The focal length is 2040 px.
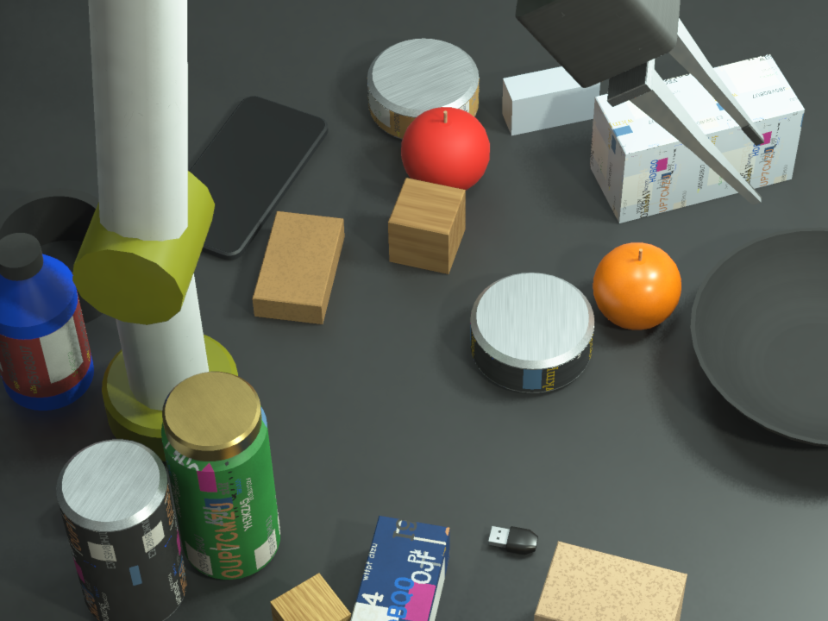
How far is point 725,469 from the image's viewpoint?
1.356m

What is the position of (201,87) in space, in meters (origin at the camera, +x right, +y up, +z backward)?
(-0.166, 0.174, -1.592)

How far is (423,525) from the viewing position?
4.233 feet

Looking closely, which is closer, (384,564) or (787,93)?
(384,564)

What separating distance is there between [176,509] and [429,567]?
0.162 meters

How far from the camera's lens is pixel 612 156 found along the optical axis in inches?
57.83

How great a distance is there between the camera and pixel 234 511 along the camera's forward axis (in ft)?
4.083

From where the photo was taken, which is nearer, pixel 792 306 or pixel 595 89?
pixel 792 306

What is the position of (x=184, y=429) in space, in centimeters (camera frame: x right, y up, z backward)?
(-13.6, -7.0, -120.4)

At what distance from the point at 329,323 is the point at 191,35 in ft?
1.048

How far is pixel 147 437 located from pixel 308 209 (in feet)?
0.817

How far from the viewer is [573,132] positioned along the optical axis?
1.555 meters

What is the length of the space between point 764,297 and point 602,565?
288 mm

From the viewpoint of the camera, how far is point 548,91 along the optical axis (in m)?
1.530

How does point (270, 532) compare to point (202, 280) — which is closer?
point (270, 532)

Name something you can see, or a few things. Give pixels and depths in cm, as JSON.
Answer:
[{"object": "can", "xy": [420, 83], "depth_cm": 154.2}, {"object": "bottle", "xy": [40, 328], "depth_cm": 133.0}]

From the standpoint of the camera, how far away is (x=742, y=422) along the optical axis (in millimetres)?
1381

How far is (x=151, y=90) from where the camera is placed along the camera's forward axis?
1119 mm
